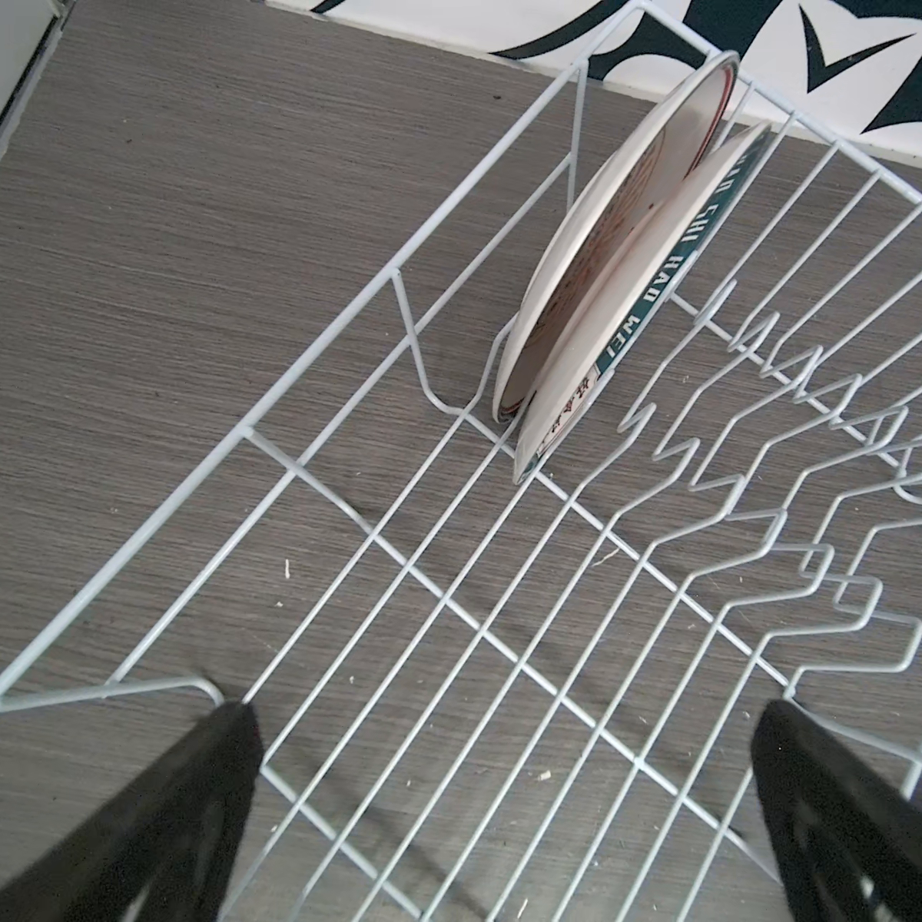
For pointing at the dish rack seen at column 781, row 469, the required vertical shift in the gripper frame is down.
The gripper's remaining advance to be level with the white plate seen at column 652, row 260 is 11.3 centimeters.
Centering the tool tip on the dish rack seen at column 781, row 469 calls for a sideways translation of 18.5 centimeters to the right.
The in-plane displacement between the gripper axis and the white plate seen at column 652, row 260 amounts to 5.1 centimeters to the right and 6.2 centimeters up.
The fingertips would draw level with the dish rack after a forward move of 22.8 centimeters.
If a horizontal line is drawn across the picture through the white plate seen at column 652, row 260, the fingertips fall below it.
